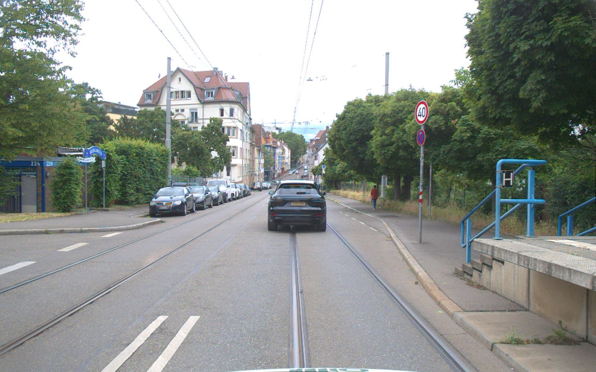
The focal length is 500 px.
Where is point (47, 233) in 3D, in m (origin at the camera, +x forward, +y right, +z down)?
(14.28, -7.28, 1.39)

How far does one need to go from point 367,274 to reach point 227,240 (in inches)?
240

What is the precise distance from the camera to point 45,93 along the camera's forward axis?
19.5 metres

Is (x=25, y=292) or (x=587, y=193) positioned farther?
(x=587, y=193)

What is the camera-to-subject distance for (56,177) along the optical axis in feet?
70.0

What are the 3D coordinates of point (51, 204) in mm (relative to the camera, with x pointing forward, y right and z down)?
(25479, -12800, 1020)

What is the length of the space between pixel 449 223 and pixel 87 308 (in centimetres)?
1658

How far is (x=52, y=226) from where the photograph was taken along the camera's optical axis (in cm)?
1656

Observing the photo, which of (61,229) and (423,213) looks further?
(423,213)

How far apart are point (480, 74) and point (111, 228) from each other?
12.1 meters

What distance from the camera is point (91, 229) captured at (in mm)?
15489

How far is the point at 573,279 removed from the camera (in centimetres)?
398

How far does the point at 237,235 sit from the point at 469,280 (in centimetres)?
874

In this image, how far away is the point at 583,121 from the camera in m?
13.1

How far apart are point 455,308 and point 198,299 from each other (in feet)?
11.2

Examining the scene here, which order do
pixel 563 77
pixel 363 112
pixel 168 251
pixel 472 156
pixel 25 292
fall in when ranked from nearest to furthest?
pixel 25 292
pixel 563 77
pixel 168 251
pixel 472 156
pixel 363 112

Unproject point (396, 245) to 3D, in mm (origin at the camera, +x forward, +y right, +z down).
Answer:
(13460, 2525, 1609)

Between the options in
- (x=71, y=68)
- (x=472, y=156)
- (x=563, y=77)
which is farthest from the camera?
(x=71, y=68)

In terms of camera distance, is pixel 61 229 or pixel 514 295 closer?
pixel 514 295

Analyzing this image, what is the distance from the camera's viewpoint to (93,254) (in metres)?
11.1

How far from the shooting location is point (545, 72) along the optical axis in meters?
10.1

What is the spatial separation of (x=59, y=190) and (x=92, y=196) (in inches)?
170

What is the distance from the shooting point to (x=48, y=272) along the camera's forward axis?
893cm
